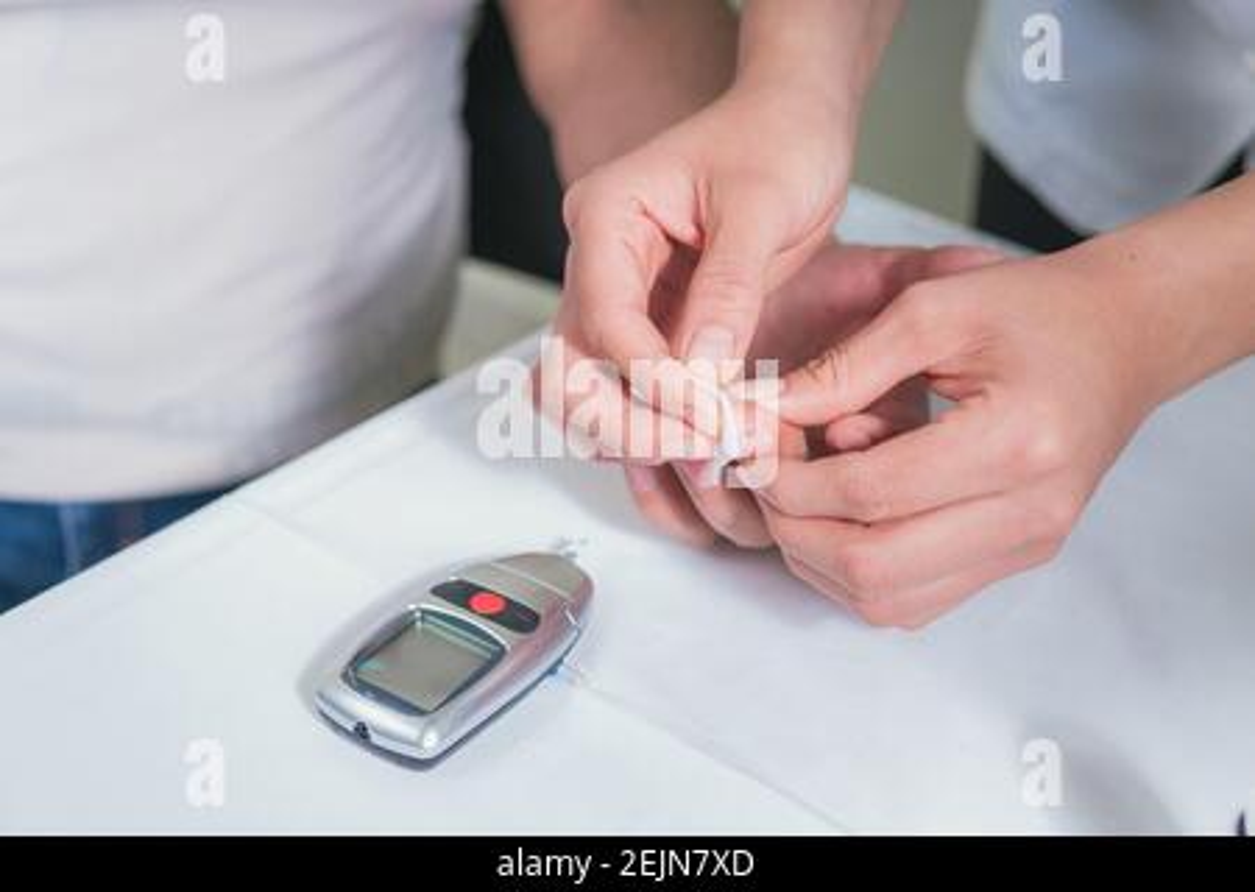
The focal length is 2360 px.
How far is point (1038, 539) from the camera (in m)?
0.683
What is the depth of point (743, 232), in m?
0.713
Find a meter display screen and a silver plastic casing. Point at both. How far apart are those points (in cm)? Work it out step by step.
Meter display screen: at (428, 662), depth ≈ 67.0 cm
Silver plastic casing: at (483, 689), depth ≈ 66.0 cm
Difference across the image ≈ 1.8 cm
Depth difference = 67.0 - 66.0 = 1.0 cm
Straight-line distance = sqrt(difference across the image^2 + depth difference^2) = sqrt(1.8^2 + 1.0^2) = 2.1 cm
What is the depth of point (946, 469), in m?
0.668
